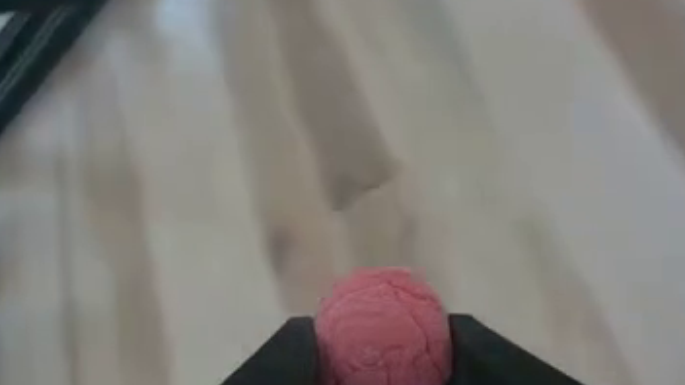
How far does the camera sit from the spot at pixel [34, 72]?
(A) 107 cm
(B) 54 cm
(C) 27 cm
B
which is deeper the spot at pixel [277, 247] or the spot at pixel [139, 41]
(A) the spot at pixel [139, 41]
(B) the spot at pixel [277, 247]
A
Assess if the spot at pixel [320, 88] is at a larger distance from the camera than the spot at pixel [265, 370].
(A) Yes
(B) No
A
